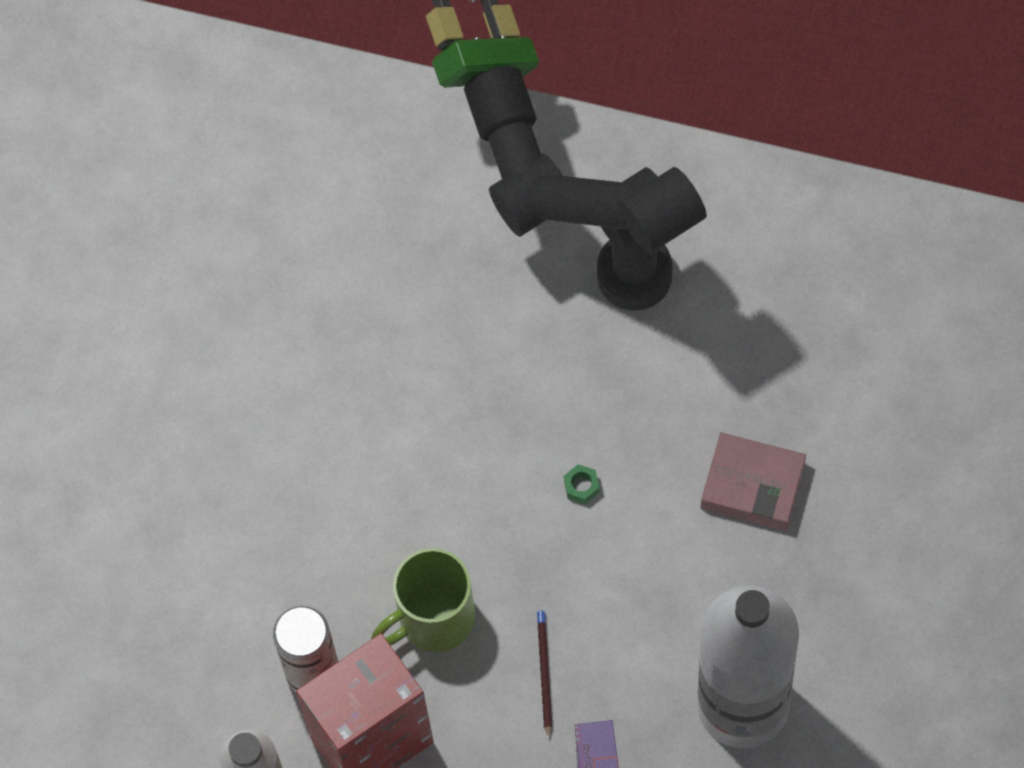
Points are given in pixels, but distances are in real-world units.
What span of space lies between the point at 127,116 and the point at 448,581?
60.8 cm

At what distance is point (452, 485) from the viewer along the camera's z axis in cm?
351.2

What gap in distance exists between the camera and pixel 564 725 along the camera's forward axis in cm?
342.0

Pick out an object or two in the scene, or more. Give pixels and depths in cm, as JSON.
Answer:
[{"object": "pen", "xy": [544, 672], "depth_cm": 343.1}, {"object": "box", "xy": [753, 481], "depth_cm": 347.4}]

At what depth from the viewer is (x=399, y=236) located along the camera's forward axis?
11.843ft

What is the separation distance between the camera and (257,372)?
11.685 feet

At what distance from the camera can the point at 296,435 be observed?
3.536m

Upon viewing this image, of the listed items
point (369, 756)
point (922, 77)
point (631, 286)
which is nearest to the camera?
point (369, 756)

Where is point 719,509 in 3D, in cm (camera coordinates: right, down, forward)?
(20.2, 12.2, 347.9)

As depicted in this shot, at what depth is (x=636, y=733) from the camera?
341.5 cm

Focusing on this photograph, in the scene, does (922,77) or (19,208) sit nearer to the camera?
(19,208)

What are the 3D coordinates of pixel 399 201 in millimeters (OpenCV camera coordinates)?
(-114, -185, 3624)

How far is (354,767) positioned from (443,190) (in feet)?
2.093

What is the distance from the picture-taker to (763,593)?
3193 millimetres

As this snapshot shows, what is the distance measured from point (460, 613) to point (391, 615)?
0.065m

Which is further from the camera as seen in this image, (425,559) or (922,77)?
(922,77)

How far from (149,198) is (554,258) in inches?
16.46

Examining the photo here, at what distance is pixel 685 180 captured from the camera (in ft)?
10.877
